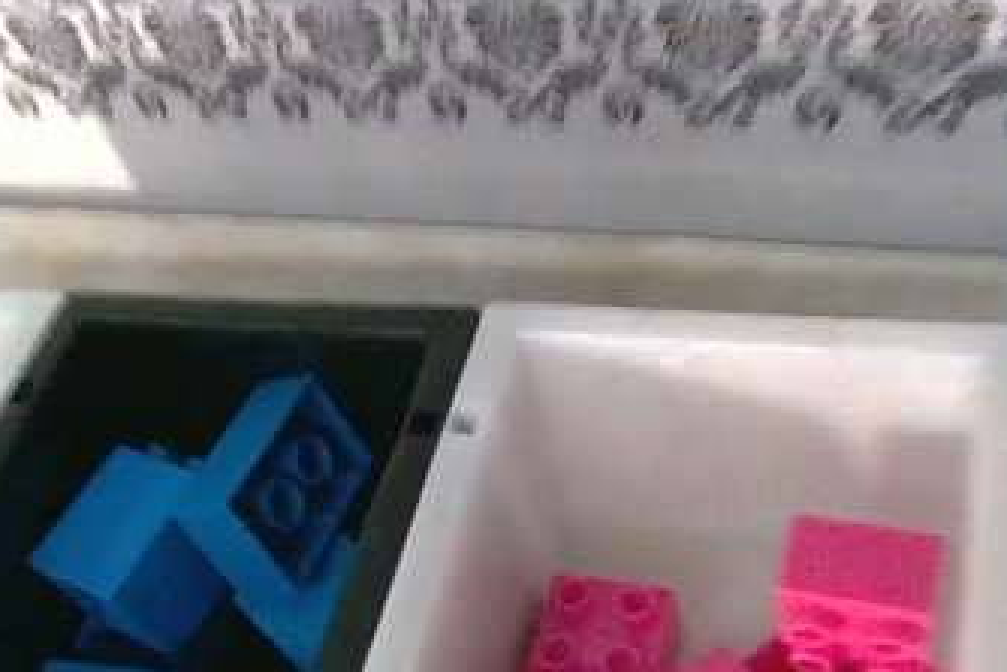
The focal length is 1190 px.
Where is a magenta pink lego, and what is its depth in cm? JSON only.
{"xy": [607, 628], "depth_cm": 28.8}
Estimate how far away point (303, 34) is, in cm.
38.3
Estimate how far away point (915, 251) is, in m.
0.37
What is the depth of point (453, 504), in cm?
25.1
